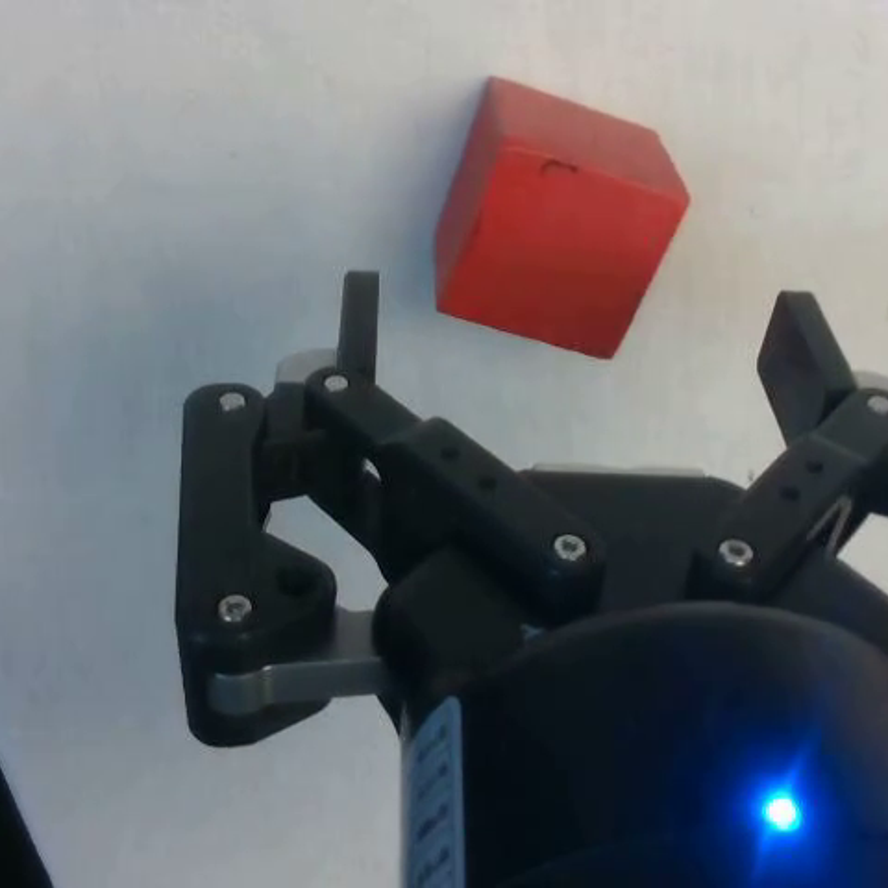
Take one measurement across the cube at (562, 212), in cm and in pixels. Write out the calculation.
True size ≈ 6.6 cm
Edge pixels: (520, 335), (598, 112)
Apparent size = sqrt((598 - 520)^2 + (335 - 112)^2) = 236 px
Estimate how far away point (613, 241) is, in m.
0.281
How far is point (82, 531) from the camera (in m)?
0.392
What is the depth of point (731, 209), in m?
0.329
